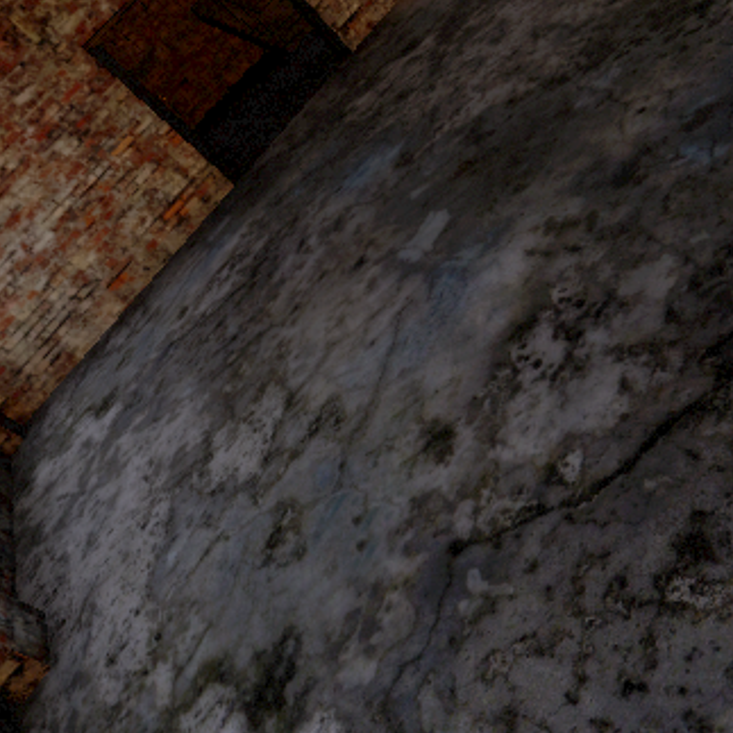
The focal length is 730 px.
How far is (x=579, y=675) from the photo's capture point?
1.80 metres

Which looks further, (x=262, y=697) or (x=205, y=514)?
(x=205, y=514)

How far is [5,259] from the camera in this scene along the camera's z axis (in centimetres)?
818

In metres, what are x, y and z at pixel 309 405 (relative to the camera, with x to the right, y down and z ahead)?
(-0.26, 0.17, 3.76)

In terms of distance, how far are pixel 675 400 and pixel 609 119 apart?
6.04 feet

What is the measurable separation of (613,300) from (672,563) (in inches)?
40.9

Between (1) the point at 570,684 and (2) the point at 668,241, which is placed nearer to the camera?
(1) the point at 570,684

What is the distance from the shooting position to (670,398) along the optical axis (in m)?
2.07

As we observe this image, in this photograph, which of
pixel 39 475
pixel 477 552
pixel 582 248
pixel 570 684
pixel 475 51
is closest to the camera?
pixel 570 684

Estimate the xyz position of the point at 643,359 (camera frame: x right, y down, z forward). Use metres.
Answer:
(0.89, -0.03, 2.24)

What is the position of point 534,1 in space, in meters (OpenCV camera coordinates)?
(1.31, -2.85, 5.27)

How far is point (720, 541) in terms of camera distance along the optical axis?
1.71 meters

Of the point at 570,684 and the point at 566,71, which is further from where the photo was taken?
the point at 566,71

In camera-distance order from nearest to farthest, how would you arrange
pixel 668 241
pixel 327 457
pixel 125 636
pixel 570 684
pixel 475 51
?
pixel 570 684 < pixel 668 241 < pixel 327 457 < pixel 125 636 < pixel 475 51

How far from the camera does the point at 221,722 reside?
2.73 m

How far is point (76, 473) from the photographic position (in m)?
5.94

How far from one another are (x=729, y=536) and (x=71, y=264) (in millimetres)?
8060

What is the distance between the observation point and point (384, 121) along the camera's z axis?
6.10 m

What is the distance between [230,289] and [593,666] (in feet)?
16.0

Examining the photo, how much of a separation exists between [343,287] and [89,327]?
5185 millimetres

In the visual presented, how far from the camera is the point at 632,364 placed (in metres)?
2.26

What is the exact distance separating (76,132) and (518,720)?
8069 millimetres

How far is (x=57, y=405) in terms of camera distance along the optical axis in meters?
7.98
